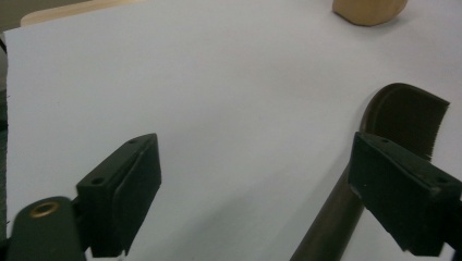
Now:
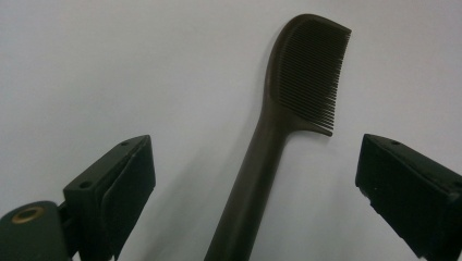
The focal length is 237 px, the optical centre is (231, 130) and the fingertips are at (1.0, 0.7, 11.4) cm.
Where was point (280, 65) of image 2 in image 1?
[375, 117]
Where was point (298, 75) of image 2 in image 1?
[392, 128]
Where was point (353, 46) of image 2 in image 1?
[452, 116]
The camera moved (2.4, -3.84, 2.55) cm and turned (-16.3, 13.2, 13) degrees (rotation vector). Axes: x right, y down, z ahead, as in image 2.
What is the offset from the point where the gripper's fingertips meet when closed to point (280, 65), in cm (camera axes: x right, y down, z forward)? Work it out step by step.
Match in image 1: (375, 117)
Lens distortion: small
Corrected for the turn = (375, 117) rotated by (16.3, -13.2, -13) degrees = (302, 26)
Disparity in y = 26 − 65 = -39 px
Pixels from centre = 26 − 130 = -104 px
Depth = (focal length × move down − pixels from centre × move ahead) / disparity = (237 × (-3.84) − (-104) × 2.55) / (-39) = (-910.08 − (-265.2)) / (-39) = -644.88 / (-39) = 16.5 cm
Right of the camera = (x − centre x) × depth / focal length = (280 − 231) × 16.5 / 237 = 3.4 cm
Down from the camera = (y − centre y) × depth / focal length = (65 − 130) × 16.5 / 237 = -4.5 cm
Offset = (right, down, depth) − fingertips = (3.4, -4.5, 16.5) − (1.0, 0.7, 11.4) = (2.4, -5.2, 5.1) cm
Between the fingers? no
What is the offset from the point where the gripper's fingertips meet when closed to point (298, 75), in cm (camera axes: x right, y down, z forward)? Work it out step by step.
Match in image 1: (392, 128)
Lens distortion: small
Corrected for the turn = (392, 128) rotated by (16.3, -13.2, -13) degrees = (318, 34)
Disparity in y = 34 − 75 = -41 px
Pixels from centre = 34 − 130 = -96 px
Depth = (focal length × move down − pixels from centre × move ahead) / disparity = (237 × (-3.84) − (-96) × 2.55) / (-41) = (-910.08 − (-244.8)) / (-41) = -665.28 / (-41) = 16.2 cm
Right of the camera = (x − centre x) × depth / focal length = (298 − 231) × 16.2 / 237 = 4.6 cm
Down from the camera = (y − centre y) × depth / focal length = (75 − 130) × 16.2 / 237 = -3.8 cm
Offset = (right, down, depth) − fingertips = (4.6, -3.8, 16.2) − (1.0, 0.7, 11.4) = (3.6, -4.5, 4.8) cm
Between the fingers? no
